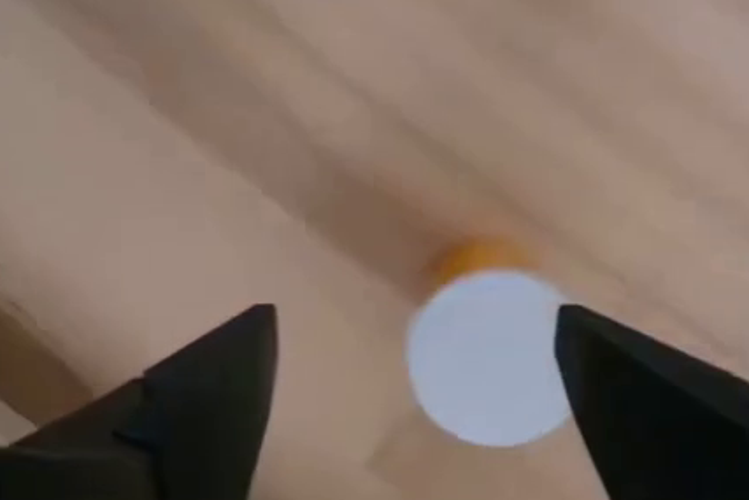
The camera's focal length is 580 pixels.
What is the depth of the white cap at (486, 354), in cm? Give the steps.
True size ≈ 4.4 cm
Opposite edges: (483, 270), (491, 444)
Size in the image = √((491 − 483)² + (444 − 270)²) = 174 px
Distance = focal length × true size ÷ size in the image = 580 × 4.4 ÷ 174 = 14.7 cm
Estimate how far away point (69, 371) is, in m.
0.233
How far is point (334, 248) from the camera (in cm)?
21.1
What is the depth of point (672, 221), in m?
0.195
